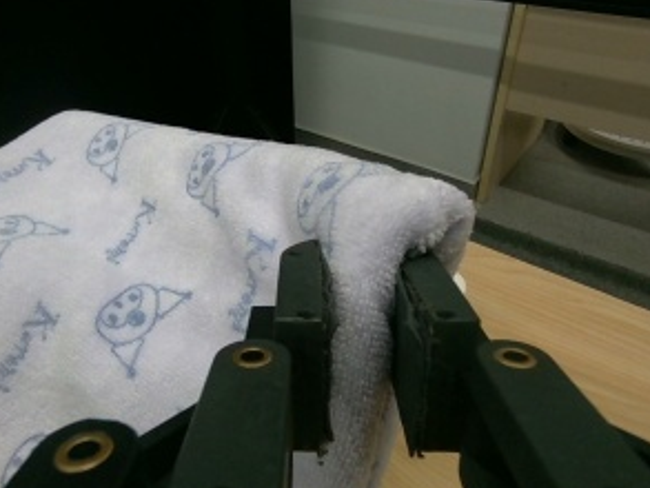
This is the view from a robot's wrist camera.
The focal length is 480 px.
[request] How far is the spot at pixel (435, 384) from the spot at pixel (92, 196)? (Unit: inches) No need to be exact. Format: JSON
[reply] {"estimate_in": 6}
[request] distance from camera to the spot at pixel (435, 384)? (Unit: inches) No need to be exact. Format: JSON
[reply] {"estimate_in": 3}
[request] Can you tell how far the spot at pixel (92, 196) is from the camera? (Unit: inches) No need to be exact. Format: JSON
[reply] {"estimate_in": 7}
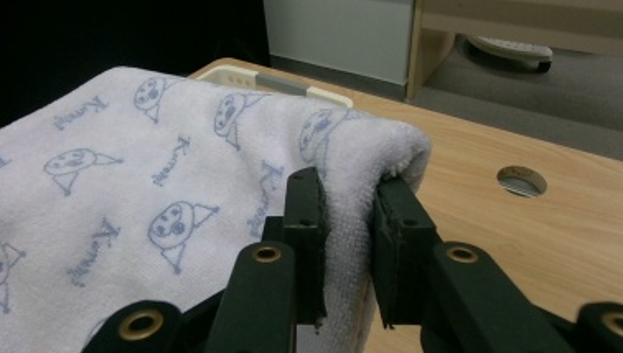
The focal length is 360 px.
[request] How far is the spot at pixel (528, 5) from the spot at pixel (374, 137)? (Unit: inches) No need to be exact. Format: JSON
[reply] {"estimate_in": 54}
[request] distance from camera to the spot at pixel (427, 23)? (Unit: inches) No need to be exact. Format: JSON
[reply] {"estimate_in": 53}
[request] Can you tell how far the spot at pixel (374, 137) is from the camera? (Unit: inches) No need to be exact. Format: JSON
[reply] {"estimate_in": 4}
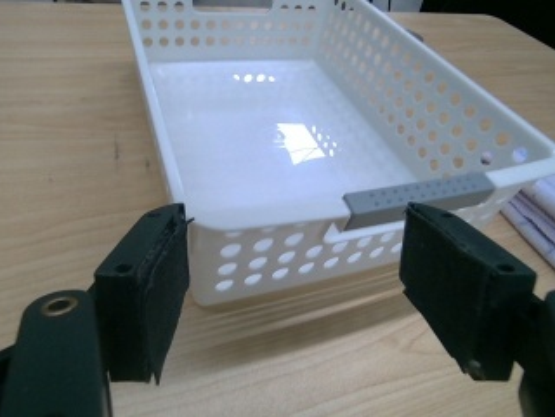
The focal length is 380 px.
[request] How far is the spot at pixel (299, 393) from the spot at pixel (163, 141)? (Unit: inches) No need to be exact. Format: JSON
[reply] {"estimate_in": 5}
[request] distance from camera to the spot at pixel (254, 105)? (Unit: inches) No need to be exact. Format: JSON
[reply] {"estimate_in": 13}
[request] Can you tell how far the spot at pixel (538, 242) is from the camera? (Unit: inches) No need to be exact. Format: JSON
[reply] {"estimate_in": 11}
